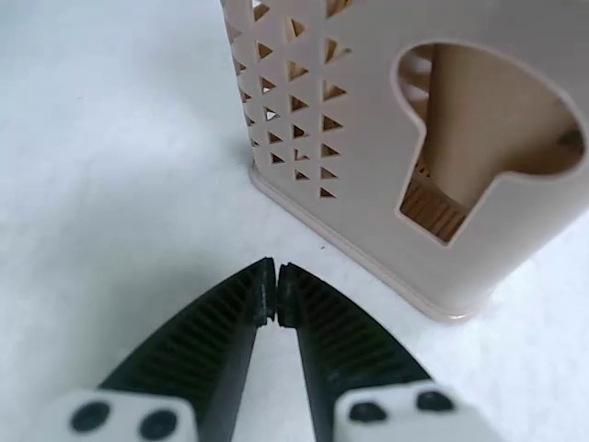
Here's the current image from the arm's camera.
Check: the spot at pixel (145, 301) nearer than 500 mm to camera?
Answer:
Yes.
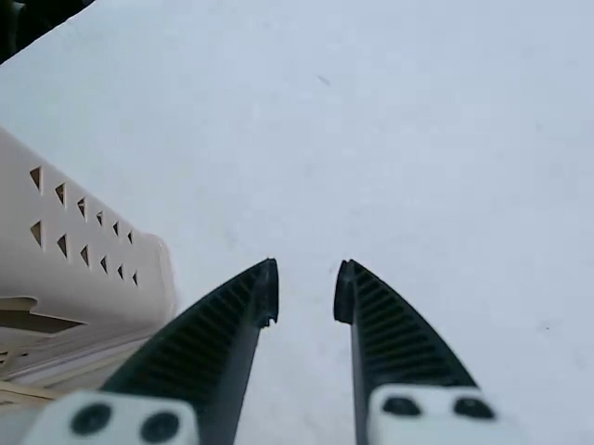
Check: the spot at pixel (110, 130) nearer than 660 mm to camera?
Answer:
Yes.
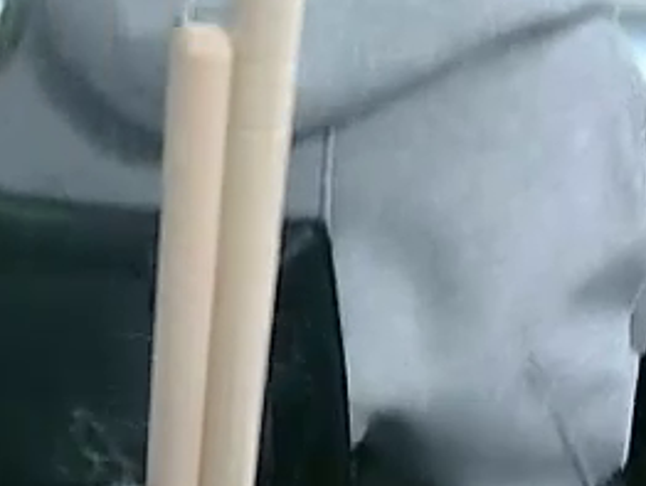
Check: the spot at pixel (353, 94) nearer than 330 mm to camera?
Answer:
No.
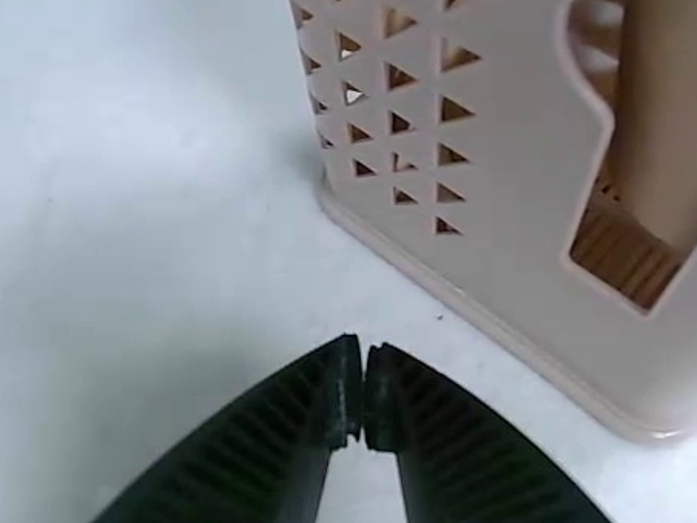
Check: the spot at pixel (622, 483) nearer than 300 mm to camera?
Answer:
Yes.
